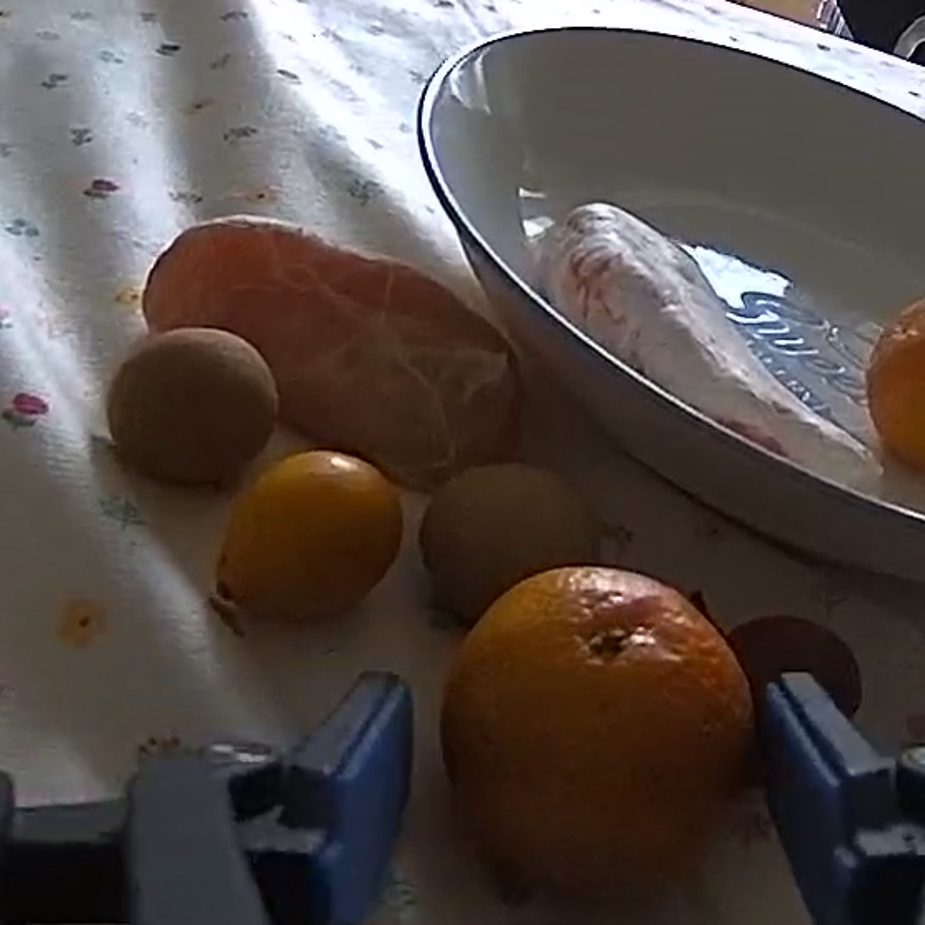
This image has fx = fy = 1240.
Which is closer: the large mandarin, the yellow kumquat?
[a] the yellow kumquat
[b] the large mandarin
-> [b]
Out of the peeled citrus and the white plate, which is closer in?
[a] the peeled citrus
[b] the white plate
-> [a]
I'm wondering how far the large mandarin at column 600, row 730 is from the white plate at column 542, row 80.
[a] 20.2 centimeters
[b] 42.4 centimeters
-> [a]
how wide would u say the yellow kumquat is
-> 2.6 centimeters
